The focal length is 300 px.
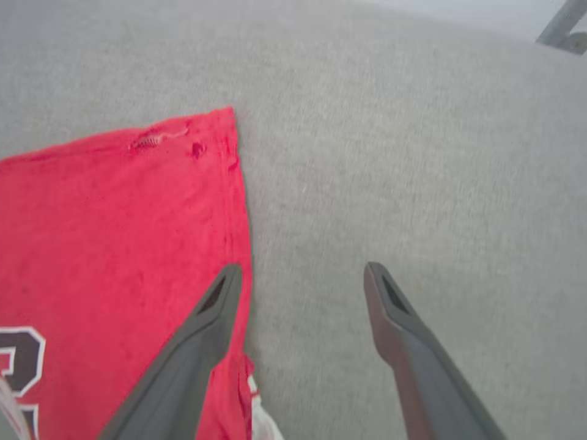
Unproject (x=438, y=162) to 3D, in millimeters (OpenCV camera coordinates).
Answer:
(119, -47, 247)

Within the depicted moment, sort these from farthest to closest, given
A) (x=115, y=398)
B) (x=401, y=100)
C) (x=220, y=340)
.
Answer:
(x=401, y=100), (x=115, y=398), (x=220, y=340)

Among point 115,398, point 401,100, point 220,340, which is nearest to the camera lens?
point 220,340

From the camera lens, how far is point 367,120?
0.843ft

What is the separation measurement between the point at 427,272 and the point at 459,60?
21.4 centimetres

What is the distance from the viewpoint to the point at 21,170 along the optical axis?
0.24 meters

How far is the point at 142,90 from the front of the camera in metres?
0.26

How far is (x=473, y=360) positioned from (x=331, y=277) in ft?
0.37

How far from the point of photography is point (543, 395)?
7.98 inches

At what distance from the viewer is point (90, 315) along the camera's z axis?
0.21 m

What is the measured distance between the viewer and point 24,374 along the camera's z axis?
0.20 meters

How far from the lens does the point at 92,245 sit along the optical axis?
224 millimetres

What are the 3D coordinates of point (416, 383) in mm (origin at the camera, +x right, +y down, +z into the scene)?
(29, 38, 70)

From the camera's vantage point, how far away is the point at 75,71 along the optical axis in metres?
0.27

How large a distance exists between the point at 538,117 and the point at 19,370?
1.519 ft

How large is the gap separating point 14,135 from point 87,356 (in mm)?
200

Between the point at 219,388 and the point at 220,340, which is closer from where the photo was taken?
the point at 220,340

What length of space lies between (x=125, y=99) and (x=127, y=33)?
8.4 cm

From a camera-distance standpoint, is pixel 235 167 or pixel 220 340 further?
pixel 235 167

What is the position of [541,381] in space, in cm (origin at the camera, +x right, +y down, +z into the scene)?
(17.4, 11.3, 20.5)

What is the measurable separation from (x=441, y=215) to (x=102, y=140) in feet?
0.92

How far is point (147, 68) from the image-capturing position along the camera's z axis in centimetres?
27.3
